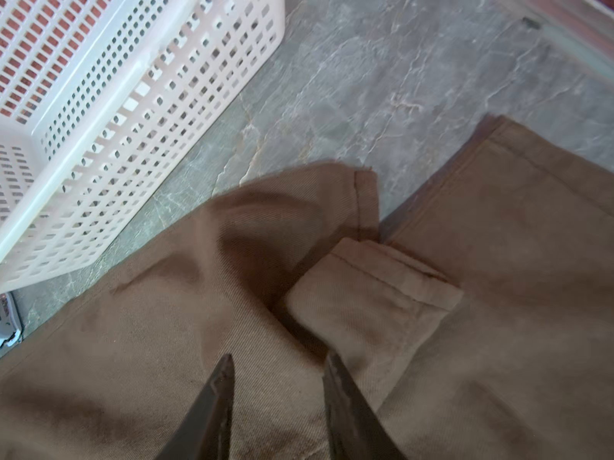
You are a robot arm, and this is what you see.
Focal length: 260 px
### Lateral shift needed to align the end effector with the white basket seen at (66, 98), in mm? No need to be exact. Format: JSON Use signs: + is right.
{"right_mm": -237}

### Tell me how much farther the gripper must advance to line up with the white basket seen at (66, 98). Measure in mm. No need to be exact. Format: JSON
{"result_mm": 268}

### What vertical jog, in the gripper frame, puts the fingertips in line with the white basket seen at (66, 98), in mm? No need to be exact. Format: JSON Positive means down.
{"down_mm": -74}

